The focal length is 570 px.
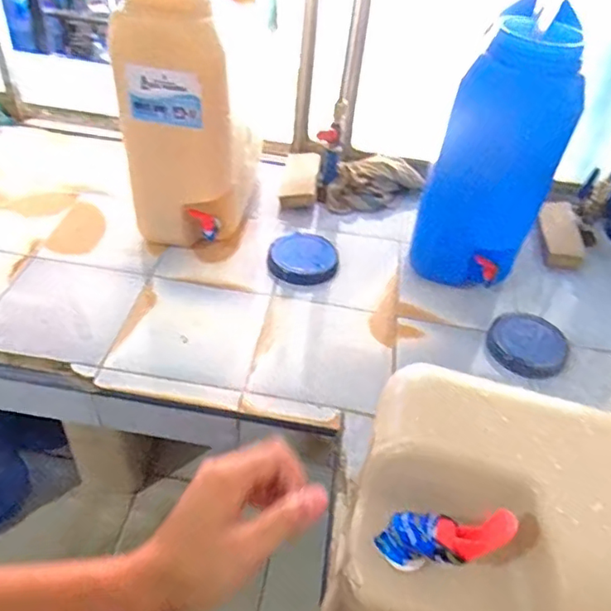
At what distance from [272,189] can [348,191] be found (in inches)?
6.01

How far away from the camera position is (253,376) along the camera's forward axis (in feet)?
2.639

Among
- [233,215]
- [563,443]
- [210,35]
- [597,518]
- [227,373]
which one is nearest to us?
[597,518]

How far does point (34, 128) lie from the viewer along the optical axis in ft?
4.119

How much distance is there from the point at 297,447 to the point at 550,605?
45.9cm

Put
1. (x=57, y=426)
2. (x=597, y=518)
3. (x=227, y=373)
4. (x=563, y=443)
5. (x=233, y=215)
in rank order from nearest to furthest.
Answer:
(x=597, y=518) < (x=563, y=443) < (x=227, y=373) < (x=233, y=215) < (x=57, y=426)

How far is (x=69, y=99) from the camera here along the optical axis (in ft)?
4.491

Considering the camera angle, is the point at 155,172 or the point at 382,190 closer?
the point at 155,172

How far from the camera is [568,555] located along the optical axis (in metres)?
0.319

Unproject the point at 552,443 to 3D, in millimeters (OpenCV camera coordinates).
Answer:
(155, 87, 360)

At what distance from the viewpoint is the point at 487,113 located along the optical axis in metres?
0.789

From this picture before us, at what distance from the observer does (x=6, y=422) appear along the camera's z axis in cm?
143.3

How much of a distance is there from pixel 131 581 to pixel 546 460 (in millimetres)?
265

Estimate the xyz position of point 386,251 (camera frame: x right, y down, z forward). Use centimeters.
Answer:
(15.9, -10.7, 112.5)

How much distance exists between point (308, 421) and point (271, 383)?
0.079 metres

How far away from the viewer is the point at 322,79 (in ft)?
3.613

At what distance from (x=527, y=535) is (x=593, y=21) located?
3.264 feet

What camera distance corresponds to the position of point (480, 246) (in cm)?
90.8

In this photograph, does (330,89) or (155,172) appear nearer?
(155,172)

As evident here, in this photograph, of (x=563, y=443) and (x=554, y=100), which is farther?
(x=554, y=100)

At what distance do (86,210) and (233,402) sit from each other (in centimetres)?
50.2

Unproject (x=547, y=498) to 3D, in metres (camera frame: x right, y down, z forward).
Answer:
(0.142, 0.114, 0.336)

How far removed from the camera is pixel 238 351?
86.4 cm
